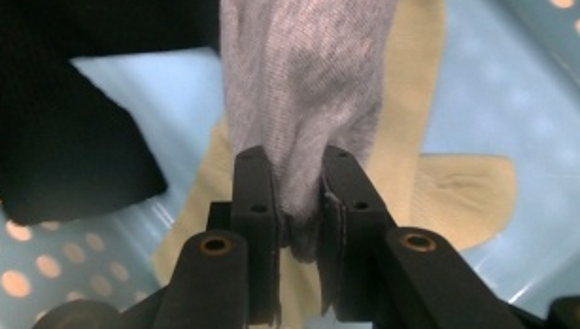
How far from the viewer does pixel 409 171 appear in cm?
16.5

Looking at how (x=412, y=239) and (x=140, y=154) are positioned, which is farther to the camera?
(x=140, y=154)

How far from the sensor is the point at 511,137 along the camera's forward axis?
180mm

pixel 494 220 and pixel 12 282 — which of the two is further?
pixel 494 220

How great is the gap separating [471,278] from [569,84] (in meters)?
0.155

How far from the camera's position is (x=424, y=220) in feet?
0.546

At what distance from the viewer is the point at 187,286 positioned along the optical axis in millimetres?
61

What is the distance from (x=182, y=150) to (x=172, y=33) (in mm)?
50

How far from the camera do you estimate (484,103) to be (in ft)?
0.589

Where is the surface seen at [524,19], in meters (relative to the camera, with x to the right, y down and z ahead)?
(0.097, -0.060, 0.177)

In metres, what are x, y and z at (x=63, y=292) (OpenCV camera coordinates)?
(-0.071, 0.040, 0.123)

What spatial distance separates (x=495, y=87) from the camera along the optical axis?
0.179m

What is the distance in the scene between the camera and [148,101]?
0.173 m

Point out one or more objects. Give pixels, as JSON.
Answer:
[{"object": "grey sock", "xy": [308, 70]}]

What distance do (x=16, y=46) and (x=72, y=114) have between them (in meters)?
0.036

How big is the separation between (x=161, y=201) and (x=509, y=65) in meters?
0.159

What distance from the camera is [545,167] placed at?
181 mm

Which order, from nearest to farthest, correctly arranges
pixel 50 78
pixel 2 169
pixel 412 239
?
pixel 412 239
pixel 2 169
pixel 50 78
